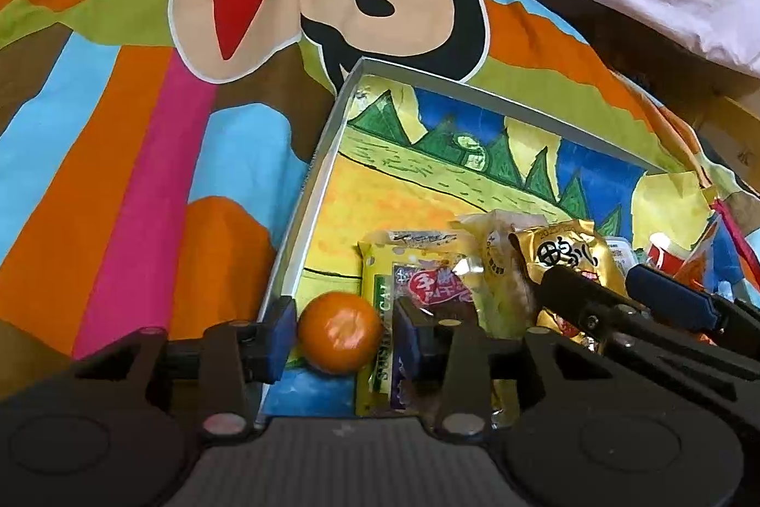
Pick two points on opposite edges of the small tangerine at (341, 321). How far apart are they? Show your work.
Real span ≈ 3.2 cm
Opposite edges: (330, 374), (348, 292)
Span in pixels = sqrt((348 - 330)^2 + (374 - 292)^2) = 84 px
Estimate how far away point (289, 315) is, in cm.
13.2
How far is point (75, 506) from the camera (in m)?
0.033
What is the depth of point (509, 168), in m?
0.285
